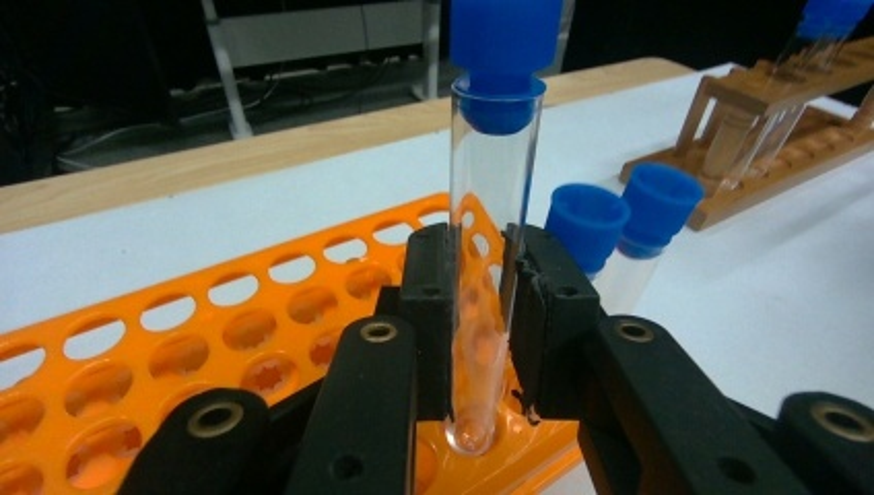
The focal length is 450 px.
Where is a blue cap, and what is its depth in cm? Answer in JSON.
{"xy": [586, 217], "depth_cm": 8.7}
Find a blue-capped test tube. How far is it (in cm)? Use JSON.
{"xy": [506, 29], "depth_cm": 5.4}
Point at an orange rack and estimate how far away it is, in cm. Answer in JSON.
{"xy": [238, 324], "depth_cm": 15.5}
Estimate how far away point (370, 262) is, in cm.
17.9
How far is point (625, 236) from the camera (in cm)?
10.8
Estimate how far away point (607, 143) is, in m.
0.366
